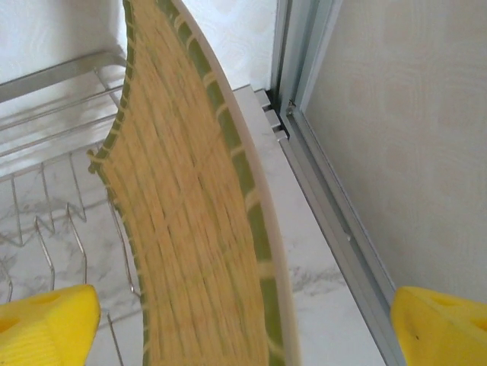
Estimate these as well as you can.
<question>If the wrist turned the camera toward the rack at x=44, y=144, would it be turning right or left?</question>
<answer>Left</answer>
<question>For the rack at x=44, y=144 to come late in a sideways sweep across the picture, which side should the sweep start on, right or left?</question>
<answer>Right</answer>
